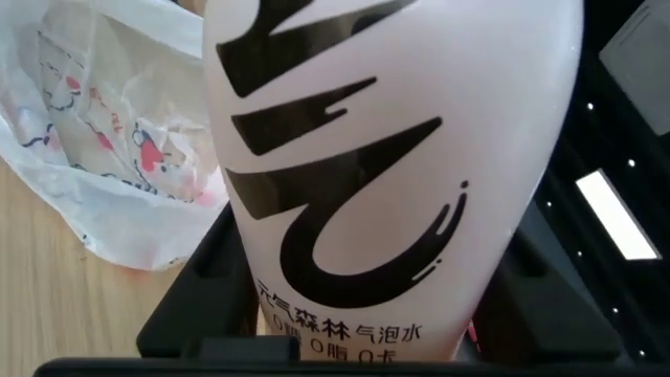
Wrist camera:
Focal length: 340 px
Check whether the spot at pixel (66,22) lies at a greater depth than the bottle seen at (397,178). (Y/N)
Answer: Y
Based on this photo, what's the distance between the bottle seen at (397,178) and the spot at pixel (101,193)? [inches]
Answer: 9.8 inches
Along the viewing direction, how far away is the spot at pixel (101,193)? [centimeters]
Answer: 23.6 centimeters
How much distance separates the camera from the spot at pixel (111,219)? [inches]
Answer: 9.6 inches
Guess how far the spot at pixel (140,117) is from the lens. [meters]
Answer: 0.377 meters
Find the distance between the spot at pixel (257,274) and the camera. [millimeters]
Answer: 79 millimeters
